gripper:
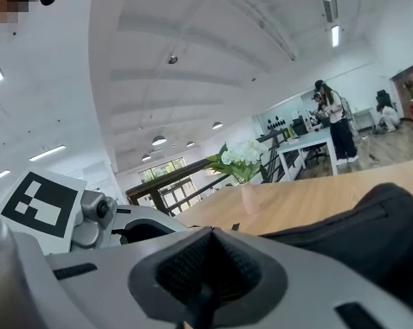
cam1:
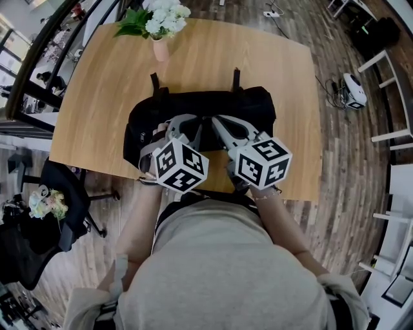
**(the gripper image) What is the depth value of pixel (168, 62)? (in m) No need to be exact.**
1.9 metres

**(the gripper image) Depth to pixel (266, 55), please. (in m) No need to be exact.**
3.4 metres

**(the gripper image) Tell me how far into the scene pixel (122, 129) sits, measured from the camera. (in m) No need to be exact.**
4.7 metres

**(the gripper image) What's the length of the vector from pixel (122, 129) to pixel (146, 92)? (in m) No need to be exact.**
2.0 metres

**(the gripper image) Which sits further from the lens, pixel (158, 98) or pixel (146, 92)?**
pixel (158, 98)

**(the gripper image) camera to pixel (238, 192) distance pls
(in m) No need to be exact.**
0.8 metres

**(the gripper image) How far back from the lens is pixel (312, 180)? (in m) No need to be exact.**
0.5 metres

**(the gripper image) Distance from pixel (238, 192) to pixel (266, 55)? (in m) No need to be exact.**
5.1 metres

